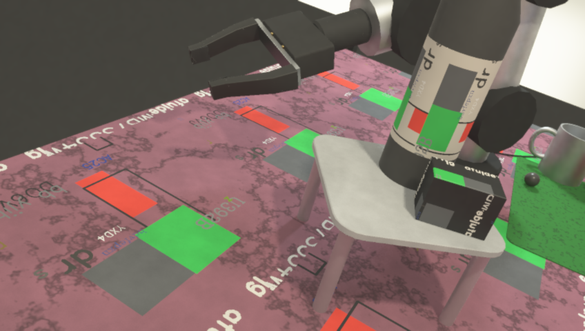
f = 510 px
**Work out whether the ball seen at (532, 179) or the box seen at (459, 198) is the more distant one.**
Looks like the ball.

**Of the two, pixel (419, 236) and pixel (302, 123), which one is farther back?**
Farther: pixel (302, 123)

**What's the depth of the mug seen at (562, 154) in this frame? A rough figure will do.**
Roughly 92 centimetres from the viewpoint.

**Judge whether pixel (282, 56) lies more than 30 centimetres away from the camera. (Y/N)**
Y

